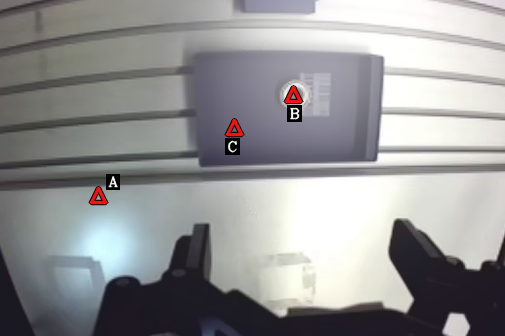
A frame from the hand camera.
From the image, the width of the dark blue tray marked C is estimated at 13.1 cm.
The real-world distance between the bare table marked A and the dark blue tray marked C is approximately 18.9 cm.
